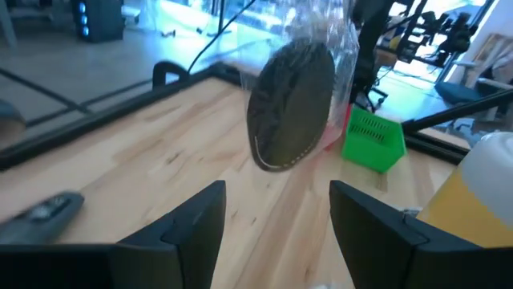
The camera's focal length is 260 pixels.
Operator: What is the fingertip distance to the green tray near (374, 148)?
Robot: roughly 16.8 inches
